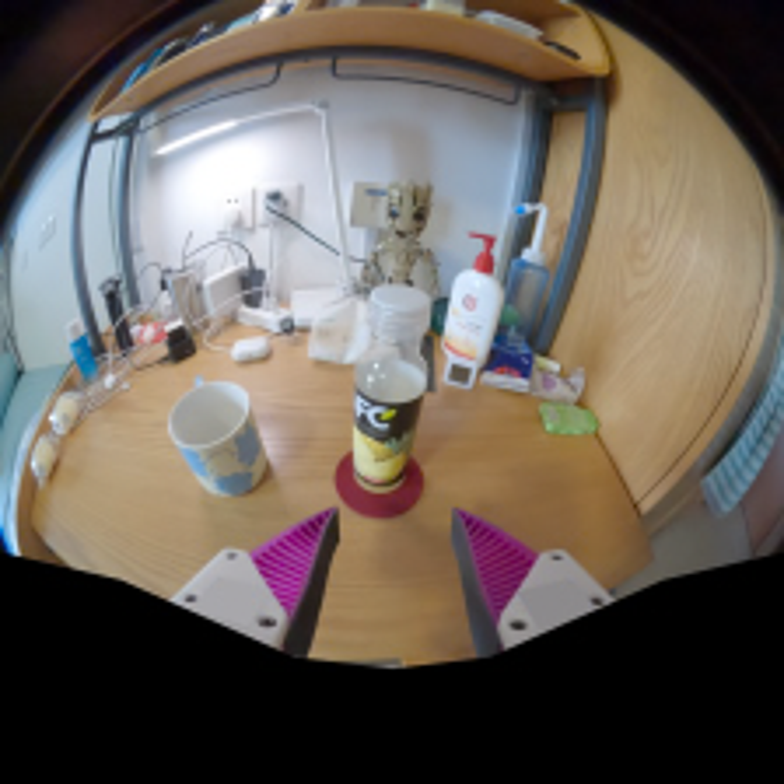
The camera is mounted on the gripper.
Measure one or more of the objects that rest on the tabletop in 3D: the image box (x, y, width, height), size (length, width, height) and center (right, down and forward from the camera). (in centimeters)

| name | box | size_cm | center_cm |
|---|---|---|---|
| blue and white mug | [168, 382, 98, 115] | [8.5, 8.3, 8.1] | [-16.3, 5.0, 25.2] |

